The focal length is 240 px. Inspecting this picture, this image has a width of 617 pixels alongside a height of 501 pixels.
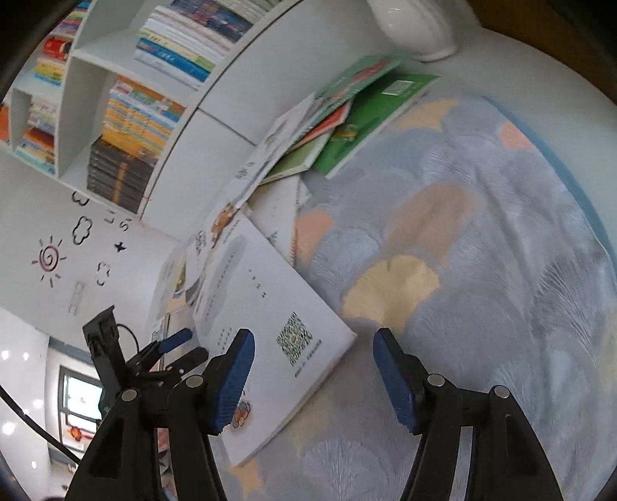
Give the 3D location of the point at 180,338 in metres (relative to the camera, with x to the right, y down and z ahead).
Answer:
(-0.186, 0.099, 0.295)

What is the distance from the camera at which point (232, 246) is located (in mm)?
260

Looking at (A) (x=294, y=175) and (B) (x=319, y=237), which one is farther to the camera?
(A) (x=294, y=175)

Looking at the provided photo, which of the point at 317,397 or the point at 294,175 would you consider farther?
the point at 294,175

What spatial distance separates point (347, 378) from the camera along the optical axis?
0.384 feet

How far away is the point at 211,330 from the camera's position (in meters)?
0.242

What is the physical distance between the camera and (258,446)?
0.128 meters

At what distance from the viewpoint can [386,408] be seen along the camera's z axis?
0.096 metres

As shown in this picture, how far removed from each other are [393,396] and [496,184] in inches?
4.48

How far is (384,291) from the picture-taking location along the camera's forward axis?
0.391 ft

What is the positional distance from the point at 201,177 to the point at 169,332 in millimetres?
363

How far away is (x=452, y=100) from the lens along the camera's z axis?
0.415 feet

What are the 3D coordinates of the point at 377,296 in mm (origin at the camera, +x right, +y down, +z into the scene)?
(35, 14, 121)

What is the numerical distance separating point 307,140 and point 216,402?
24.7 cm

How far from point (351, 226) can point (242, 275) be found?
0.390ft

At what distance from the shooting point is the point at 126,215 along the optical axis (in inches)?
24.76

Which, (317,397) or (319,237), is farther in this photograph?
(319,237)

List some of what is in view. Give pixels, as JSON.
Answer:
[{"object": "bookcase", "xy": [127, 115]}]
